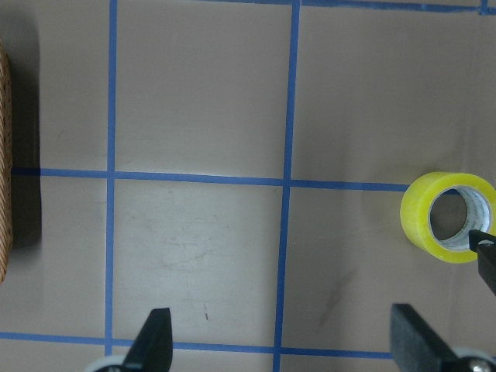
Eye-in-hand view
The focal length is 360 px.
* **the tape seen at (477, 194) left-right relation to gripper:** right
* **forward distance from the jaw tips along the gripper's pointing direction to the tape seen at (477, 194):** 283 mm
